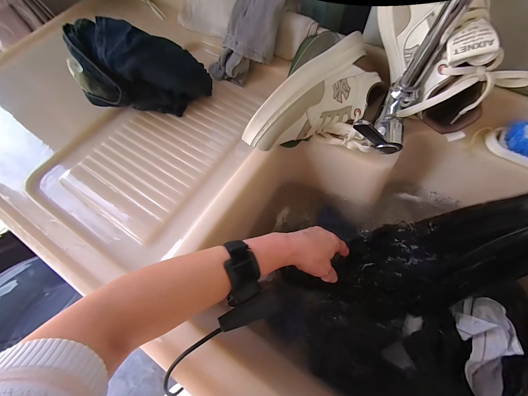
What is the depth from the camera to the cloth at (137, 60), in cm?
42.4
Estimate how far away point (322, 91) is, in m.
0.309
